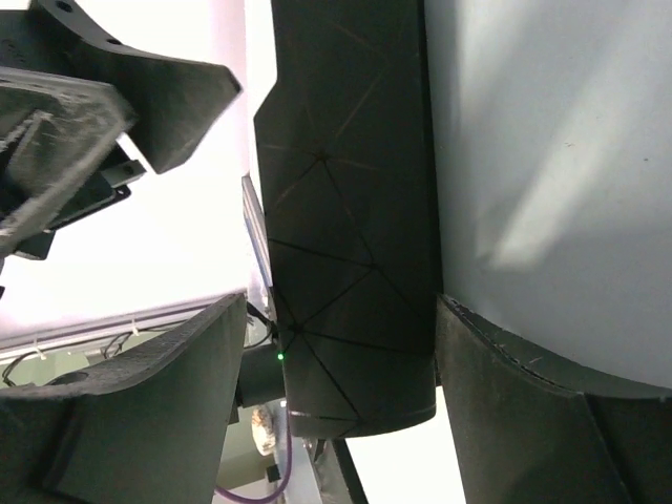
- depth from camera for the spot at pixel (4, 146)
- About 6.1 inches.
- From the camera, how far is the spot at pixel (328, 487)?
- About 16.4 inches.
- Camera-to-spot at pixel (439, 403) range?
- About 7.1 inches.
